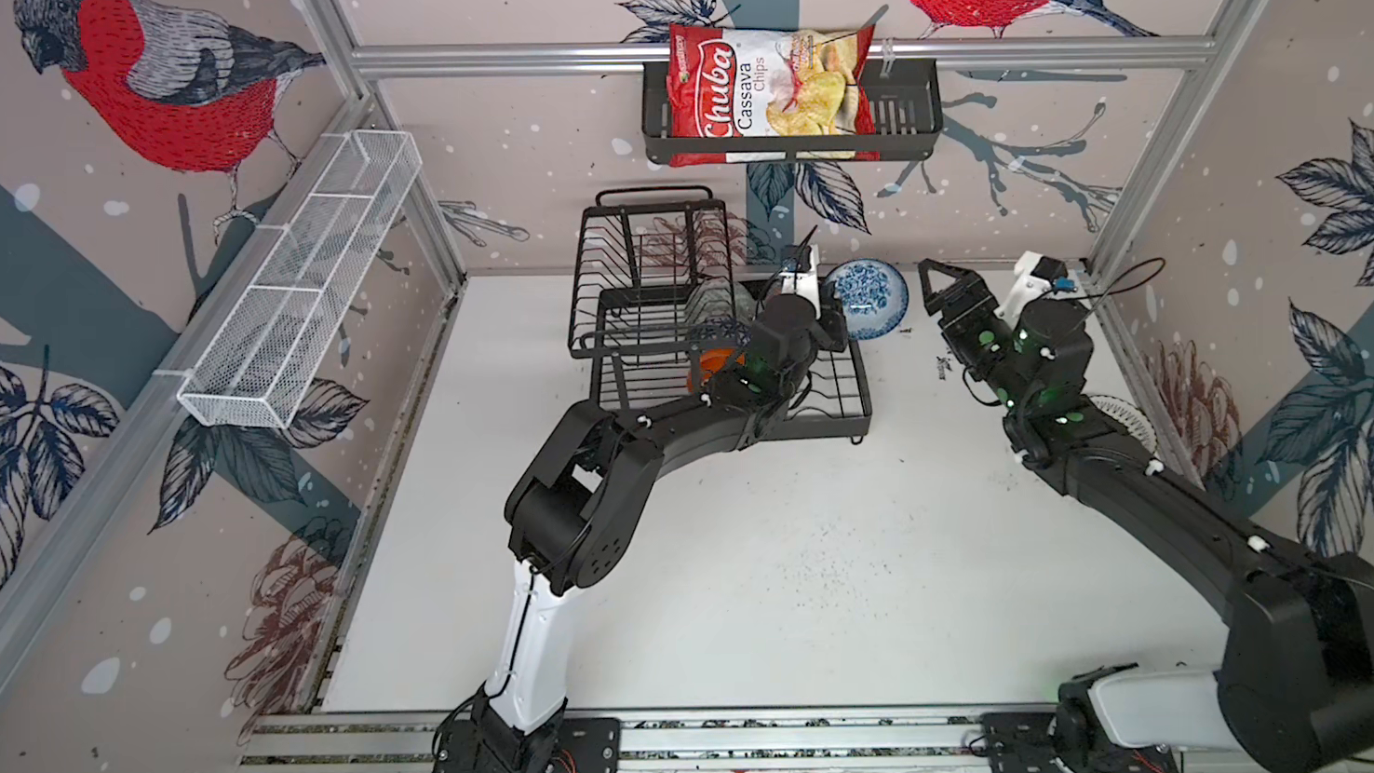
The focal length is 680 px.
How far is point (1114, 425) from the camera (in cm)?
62.4
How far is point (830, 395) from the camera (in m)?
1.047
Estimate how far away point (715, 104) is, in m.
0.913
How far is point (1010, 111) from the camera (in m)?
1.064
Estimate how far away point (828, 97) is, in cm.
90.4
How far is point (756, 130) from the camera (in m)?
0.911
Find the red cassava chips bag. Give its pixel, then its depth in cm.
(720, 82), 90.6 cm
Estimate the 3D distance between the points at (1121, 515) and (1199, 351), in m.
0.602
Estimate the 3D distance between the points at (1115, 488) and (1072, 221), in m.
0.794
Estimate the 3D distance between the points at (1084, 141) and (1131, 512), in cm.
76.0
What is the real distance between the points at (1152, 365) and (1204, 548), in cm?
75.5
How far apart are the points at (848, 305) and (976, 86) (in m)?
0.402
